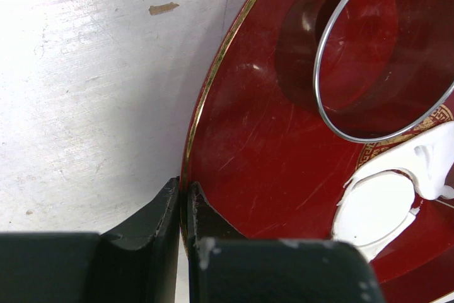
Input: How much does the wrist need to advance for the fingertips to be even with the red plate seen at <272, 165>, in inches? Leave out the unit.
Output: 0.4
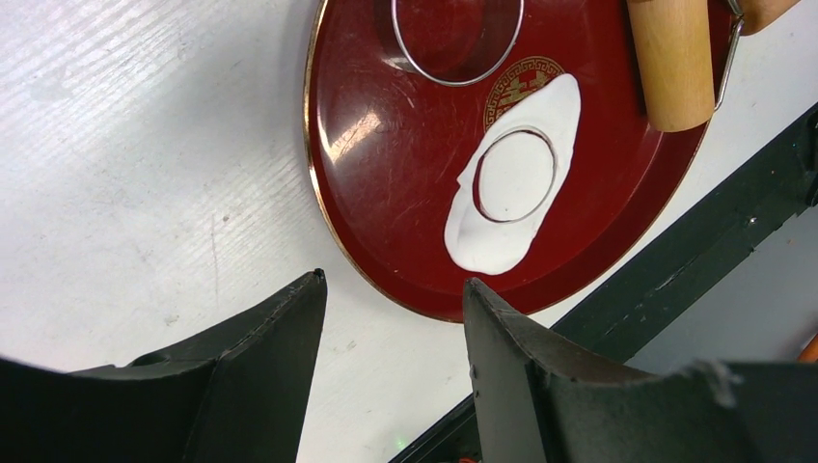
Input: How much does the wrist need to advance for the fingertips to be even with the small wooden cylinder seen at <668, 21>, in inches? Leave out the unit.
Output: 6.8
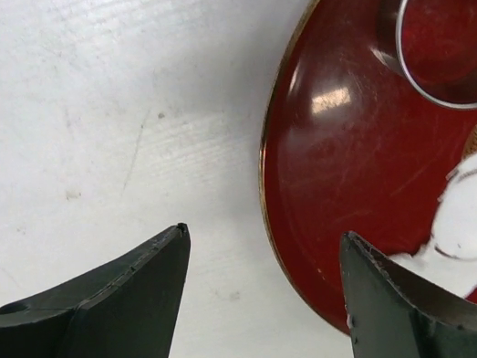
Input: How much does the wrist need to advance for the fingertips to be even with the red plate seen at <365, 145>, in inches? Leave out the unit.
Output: 3.0
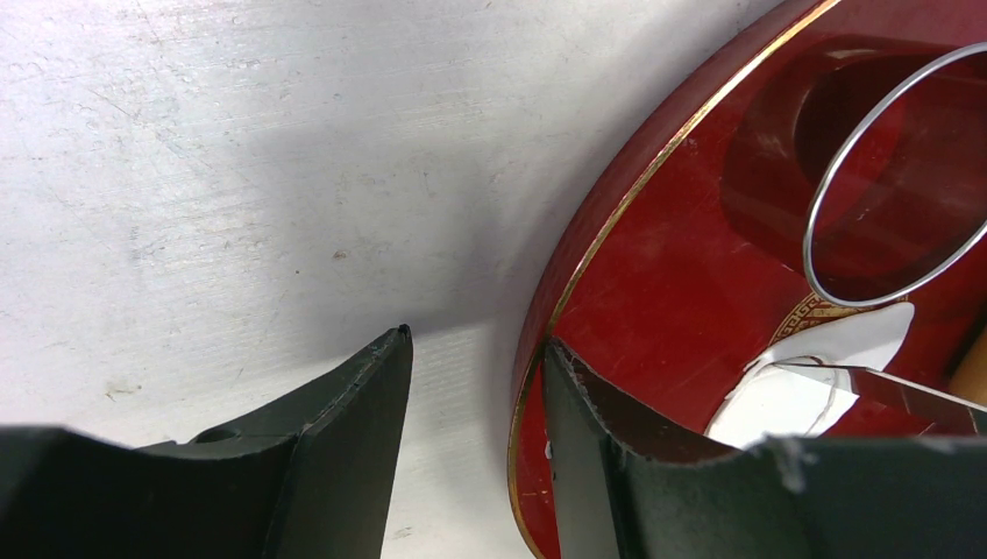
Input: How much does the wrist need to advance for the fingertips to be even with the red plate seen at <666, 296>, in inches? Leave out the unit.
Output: 1.0
